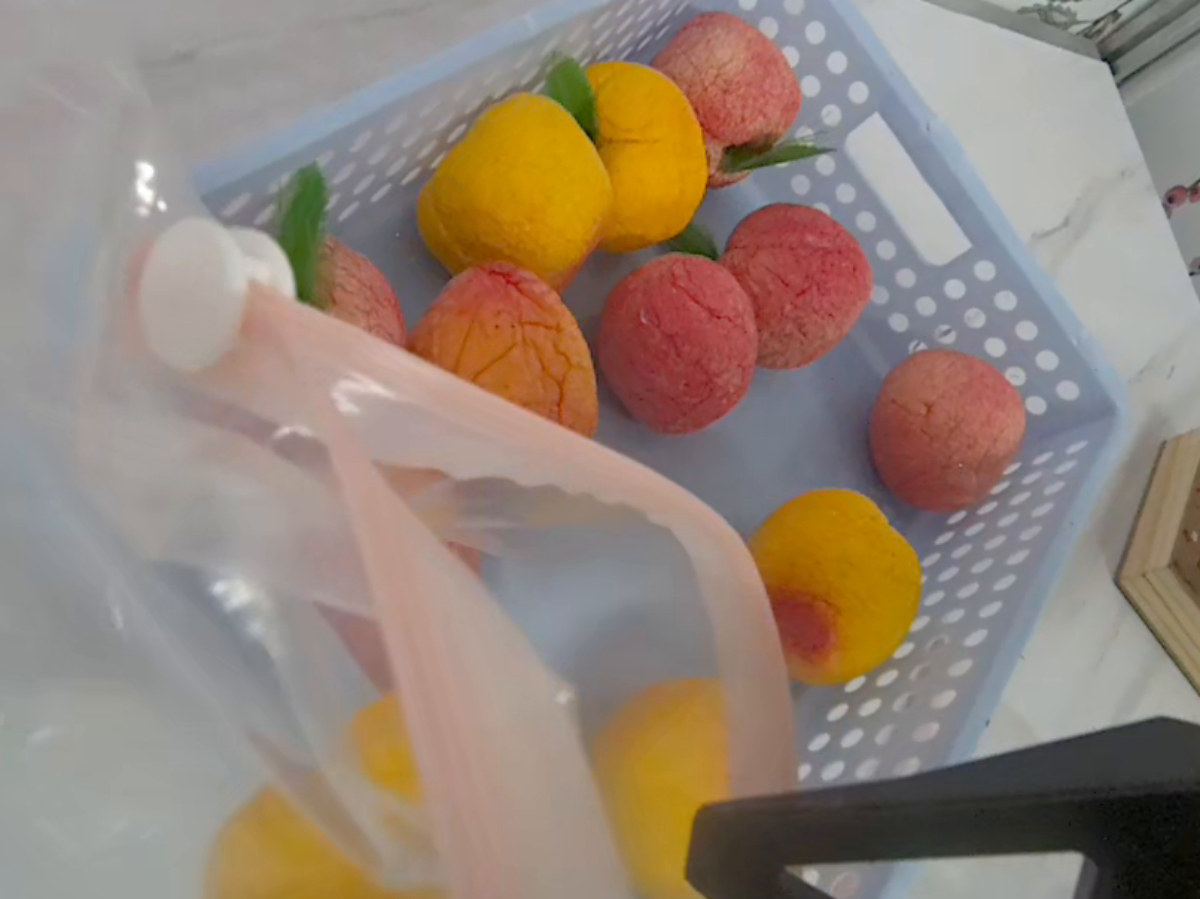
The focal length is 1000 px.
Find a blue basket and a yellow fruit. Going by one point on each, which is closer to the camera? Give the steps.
Blue basket: at (962, 293), depth ≈ 42.8 cm
Yellow fruit: at (515, 200), depth ≈ 31.4 cm
Compare the depths: 31.4 < 42.8
Closer: yellow fruit
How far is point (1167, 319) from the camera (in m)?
0.63
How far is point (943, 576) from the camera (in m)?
0.39
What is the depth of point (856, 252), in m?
0.38
